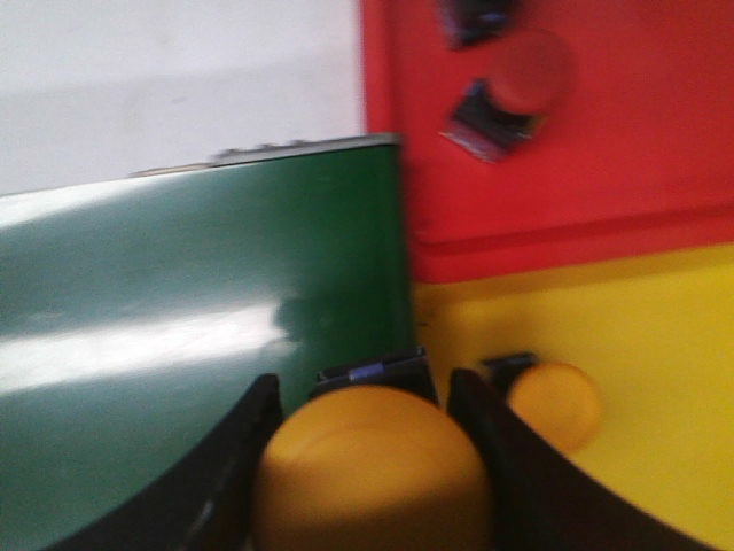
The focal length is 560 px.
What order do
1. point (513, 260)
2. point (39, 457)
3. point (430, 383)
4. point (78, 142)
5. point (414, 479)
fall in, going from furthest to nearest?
point (78, 142) → point (513, 260) → point (39, 457) → point (430, 383) → point (414, 479)

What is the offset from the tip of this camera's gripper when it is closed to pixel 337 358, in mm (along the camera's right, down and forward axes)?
(-14, 8, 118)

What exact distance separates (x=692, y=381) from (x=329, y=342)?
0.694 ft

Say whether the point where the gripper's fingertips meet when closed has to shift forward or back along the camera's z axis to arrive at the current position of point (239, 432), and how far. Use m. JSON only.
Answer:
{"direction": "back", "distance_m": 0.028}

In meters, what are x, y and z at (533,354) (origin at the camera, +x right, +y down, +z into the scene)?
(0.091, 0.049, 0.303)

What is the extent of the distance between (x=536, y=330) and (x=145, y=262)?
203mm

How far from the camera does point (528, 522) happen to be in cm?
6.8

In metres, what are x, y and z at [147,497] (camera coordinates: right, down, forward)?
(-0.027, 0.030, 0.072)

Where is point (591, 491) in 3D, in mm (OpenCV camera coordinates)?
(29, 29, 73)

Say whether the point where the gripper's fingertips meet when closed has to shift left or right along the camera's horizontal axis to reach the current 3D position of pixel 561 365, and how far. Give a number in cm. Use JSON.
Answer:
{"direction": "right", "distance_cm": 7.9}

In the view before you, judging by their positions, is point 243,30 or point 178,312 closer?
point 178,312

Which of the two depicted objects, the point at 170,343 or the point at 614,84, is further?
the point at 614,84

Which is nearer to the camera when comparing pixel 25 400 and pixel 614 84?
pixel 25 400

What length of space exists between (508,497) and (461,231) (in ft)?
0.804

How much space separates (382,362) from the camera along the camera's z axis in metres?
0.122

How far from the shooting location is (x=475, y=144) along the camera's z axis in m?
0.307

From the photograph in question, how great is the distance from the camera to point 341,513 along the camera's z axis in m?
0.080

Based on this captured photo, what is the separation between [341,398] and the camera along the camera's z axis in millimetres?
92

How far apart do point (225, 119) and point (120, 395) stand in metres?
0.158

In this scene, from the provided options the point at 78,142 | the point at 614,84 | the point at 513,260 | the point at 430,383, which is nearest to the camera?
the point at 430,383

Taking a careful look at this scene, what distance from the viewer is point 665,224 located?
295mm

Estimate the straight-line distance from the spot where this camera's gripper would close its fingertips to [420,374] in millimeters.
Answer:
12

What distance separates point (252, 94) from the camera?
315 mm

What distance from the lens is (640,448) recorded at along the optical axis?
0.306m

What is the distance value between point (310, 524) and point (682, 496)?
30.1cm

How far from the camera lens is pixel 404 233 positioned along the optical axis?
24.4 centimetres
